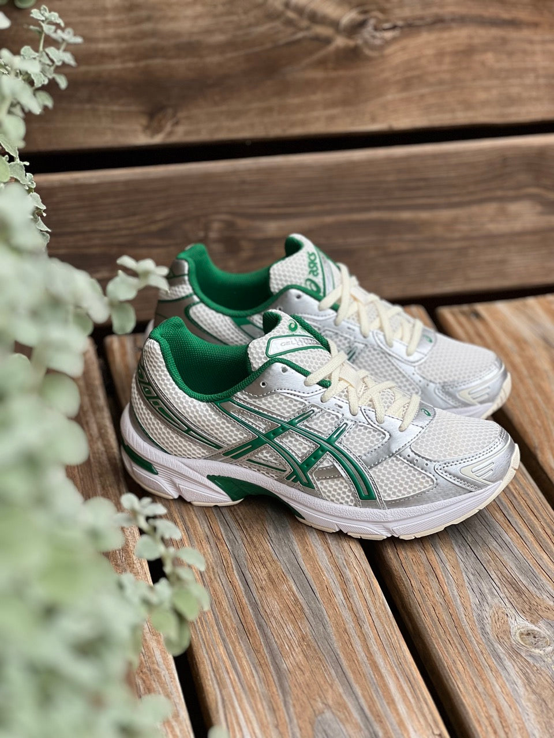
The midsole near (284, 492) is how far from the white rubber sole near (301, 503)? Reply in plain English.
The actual distance between the white rubber sole near (301, 503) and the midsole near (284, 492) is close to 14 mm.
